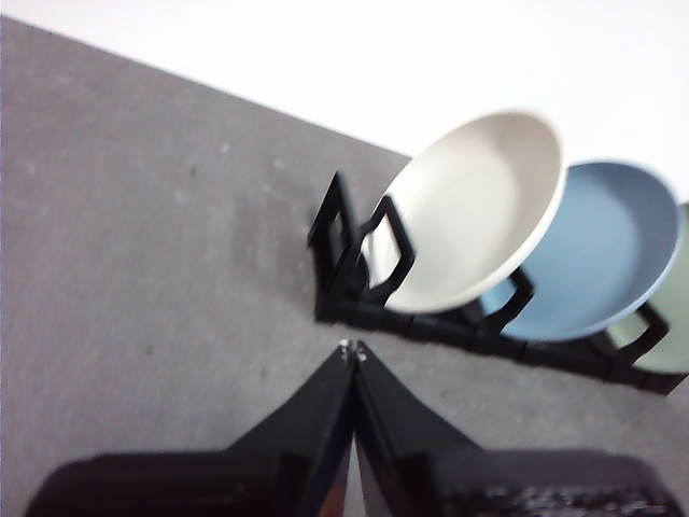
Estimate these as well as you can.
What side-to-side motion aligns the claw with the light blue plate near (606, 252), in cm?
23.3 centimetres right
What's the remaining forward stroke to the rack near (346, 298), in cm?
24.9 centimetres
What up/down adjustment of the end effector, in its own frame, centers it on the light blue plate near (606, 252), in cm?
8.0 centimetres down
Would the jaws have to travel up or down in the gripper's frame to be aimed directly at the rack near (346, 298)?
down
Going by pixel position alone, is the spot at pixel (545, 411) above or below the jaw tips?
below
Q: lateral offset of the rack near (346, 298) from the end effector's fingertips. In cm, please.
0.5 centimetres left
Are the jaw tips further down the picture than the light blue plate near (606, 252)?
yes
